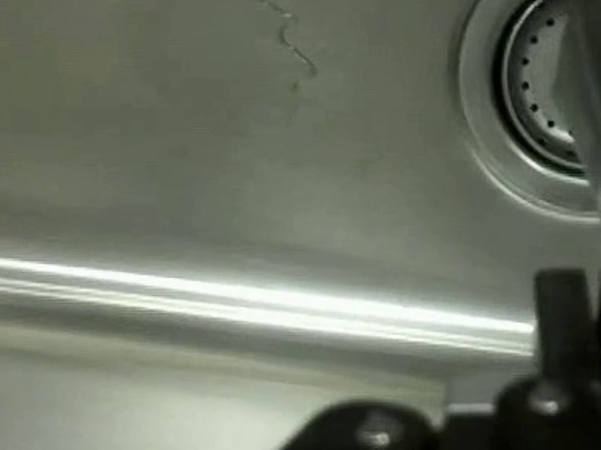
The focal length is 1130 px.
I want to know how far the spot at pixel column 292, row 154 is from the camera. A rough figure will do. Answer: 49 cm
what depth is the spot at pixel column 34, row 372 at
A rough figure will do. Answer: 45 cm
Depth reading at the spot at pixel column 274, row 303? A rough figure will do. Answer: 49 cm
the spot at pixel column 438, row 25 further than 90 cm from cam
Write 1 for yes and 0 for no. Answer: 0
Please determine how far apart the spot at pixel column 292, row 154 and the spot at pixel column 274, row 303 are. A rough figure will do. Answer: 6 cm
distance camera the spot at pixel column 140, row 321
A rough figure will do. Answer: 47 cm
